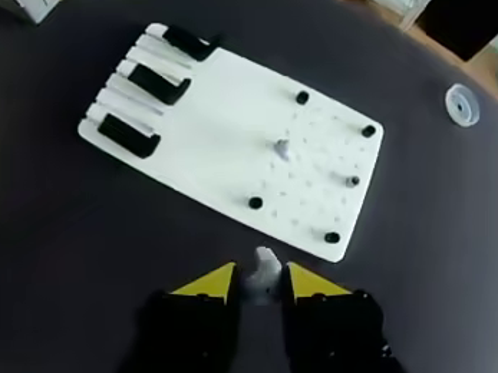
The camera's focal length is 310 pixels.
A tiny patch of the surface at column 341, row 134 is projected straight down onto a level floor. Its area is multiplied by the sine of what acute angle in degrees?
89
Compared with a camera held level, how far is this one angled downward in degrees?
77
